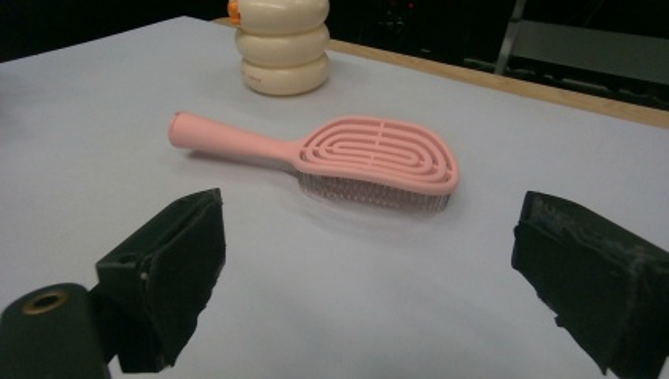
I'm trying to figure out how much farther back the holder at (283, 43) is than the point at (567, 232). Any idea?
It's 265 mm farther away.
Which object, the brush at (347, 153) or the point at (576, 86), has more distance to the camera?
The point at (576, 86) sits farther back.
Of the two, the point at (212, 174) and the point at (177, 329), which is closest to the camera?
Pretty sure it's the point at (177, 329).
